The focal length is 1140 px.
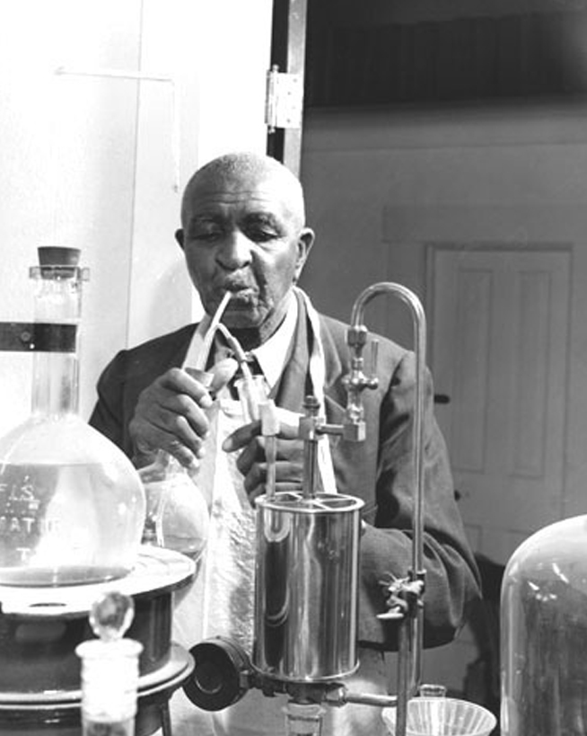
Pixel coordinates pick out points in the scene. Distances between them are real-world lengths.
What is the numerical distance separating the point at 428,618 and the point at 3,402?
0.71 m

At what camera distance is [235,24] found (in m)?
1.95

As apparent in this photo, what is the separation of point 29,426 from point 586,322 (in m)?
2.73

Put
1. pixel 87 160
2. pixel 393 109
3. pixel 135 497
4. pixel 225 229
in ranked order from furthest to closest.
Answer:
pixel 393 109 > pixel 87 160 > pixel 225 229 > pixel 135 497

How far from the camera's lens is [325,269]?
3514mm

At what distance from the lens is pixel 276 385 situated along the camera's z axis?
163 centimetres

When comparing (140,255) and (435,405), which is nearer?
(140,255)

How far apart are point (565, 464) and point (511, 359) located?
0.38m

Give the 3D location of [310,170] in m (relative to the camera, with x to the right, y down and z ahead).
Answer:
(0.06, -0.67, 3.86)

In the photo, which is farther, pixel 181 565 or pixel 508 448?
pixel 508 448

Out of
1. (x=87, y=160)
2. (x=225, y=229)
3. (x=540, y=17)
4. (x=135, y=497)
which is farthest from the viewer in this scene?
(x=540, y=17)

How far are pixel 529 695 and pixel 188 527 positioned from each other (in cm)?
45

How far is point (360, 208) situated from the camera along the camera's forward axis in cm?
390

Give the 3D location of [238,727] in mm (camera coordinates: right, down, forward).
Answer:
(-76, 492, 1566)

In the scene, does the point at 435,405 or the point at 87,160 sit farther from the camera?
the point at 435,405

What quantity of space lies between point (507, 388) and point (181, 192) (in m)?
2.03

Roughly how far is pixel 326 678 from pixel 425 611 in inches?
18.1

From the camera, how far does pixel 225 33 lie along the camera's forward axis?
76.5 inches

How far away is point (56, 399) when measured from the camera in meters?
1.11

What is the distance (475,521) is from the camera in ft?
12.8

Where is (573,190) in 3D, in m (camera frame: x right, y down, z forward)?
(0.88, -0.56, 3.57)

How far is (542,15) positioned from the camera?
3216 mm

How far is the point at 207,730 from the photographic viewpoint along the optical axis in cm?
163
